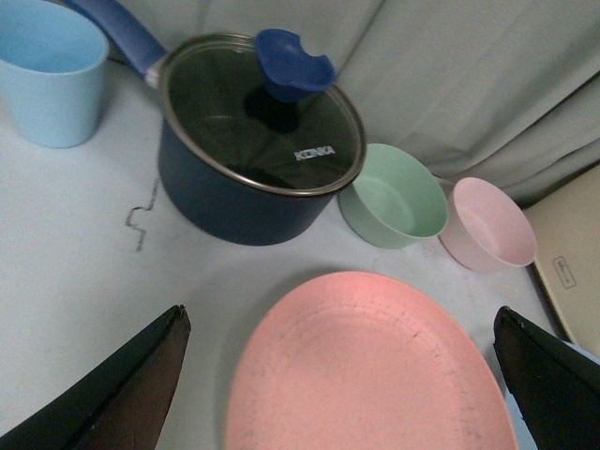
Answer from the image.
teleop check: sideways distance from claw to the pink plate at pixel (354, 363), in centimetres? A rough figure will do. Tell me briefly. 3 centimeters right or so.
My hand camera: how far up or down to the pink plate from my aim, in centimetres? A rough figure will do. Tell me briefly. Target offset 17 centimeters down.
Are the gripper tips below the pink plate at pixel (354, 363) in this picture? No.
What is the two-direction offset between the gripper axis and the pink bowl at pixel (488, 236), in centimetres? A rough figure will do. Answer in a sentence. Aligning the claw with the pink bowl at pixel (488, 236) in gripper coordinates takes 23 centimeters right and 17 centimeters down.
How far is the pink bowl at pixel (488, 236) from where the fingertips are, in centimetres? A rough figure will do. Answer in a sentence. The gap is 43 centimeters.
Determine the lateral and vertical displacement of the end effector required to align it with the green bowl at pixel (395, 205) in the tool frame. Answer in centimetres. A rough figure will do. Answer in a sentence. It's 10 centimeters right and 12 centimeters down in the gripper's frame.
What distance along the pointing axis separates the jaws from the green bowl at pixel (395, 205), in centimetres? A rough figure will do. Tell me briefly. Roughly 30 centimeters ahead of the tips.
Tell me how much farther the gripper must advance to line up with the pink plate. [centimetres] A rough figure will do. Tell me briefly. Looks like 12 centimeters.
